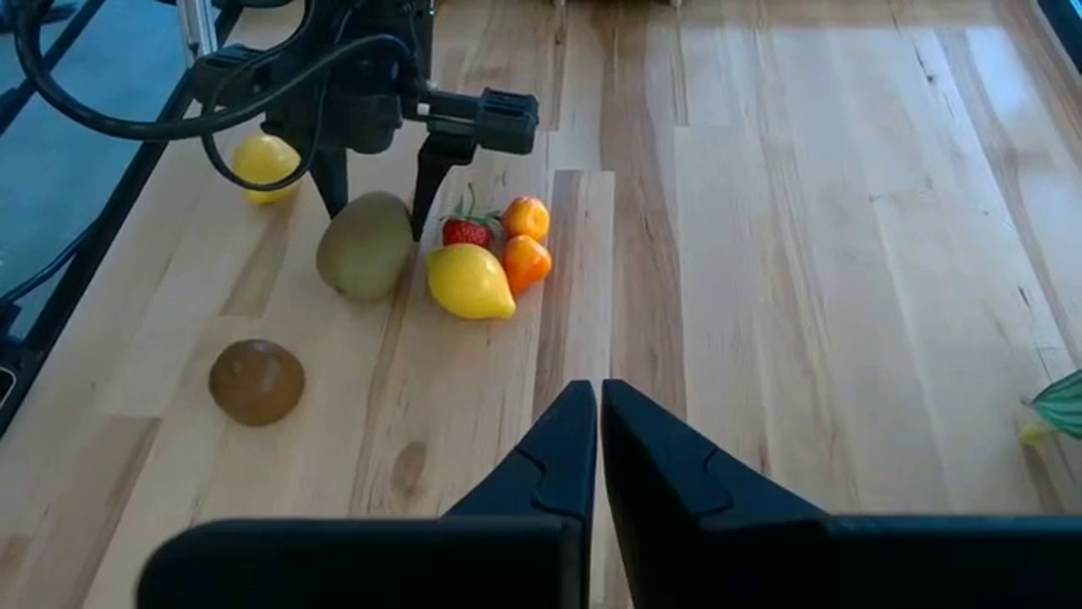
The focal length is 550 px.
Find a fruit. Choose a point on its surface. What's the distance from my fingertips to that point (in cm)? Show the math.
Where the fingertips would meet: at (604, 396), depth: about 10.9 cm
Fruit: at (467, 279), depth: about 32.1 cm
Forward = object depth - fingertip depth = 32.1 - 10.9 = 21.2 cm
Right of the fingertips: about -6.0 cm
Down from the fingertips: about -3.2 cm
Distance = sqrt(forward^2 + right^2 + down^2) = sqrt(21.2^2 + (-6.0)^2 + (-3.2)^2) = 22.3 cm
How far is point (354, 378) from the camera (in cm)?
32.9
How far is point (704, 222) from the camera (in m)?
0.374
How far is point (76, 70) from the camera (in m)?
1.824
